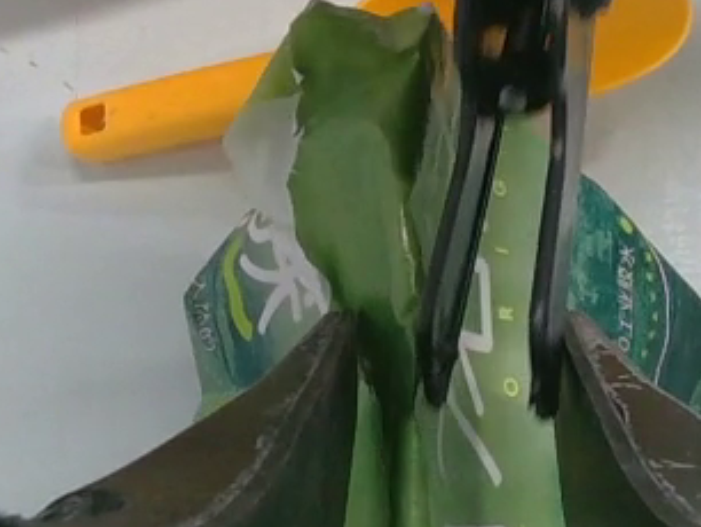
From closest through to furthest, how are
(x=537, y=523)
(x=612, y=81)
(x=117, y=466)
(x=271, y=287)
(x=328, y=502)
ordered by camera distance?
(x=328, y=502) < (x=537, y=523) < (x=271, y=287) < (x=612, y=81) < (x=117, y=466)

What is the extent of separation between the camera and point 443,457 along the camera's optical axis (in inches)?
5.73

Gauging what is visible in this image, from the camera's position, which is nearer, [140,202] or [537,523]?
[537,523]

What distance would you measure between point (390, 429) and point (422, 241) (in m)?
0.029

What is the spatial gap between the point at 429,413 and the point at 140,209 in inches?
9.48

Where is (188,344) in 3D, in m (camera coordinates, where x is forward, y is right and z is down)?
(0.343, -0.058, 0.029)

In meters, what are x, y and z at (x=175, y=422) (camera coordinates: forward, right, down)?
(0.338, -0.062, 0.057)

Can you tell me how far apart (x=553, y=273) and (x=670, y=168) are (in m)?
0.215

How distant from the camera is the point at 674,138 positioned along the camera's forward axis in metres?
0.323

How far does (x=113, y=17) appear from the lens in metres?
0.380

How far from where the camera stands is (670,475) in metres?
0.077

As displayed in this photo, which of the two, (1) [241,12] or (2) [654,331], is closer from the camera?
(2) [654,331]

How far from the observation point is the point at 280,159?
0.152 meters

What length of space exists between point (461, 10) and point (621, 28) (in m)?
0.182

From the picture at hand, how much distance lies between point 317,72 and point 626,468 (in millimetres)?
86

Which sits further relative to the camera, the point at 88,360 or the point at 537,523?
the point at 88,360

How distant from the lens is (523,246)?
0.611 feet

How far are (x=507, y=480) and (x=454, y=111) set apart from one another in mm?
67

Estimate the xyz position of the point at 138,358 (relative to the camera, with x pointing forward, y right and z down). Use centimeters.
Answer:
(34.6, -7.7, 3.4)

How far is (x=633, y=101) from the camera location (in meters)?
0.329

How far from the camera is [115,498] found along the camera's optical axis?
0.075m

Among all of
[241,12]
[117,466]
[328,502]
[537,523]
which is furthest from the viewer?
[241,12]

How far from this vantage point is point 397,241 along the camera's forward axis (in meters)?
0.138
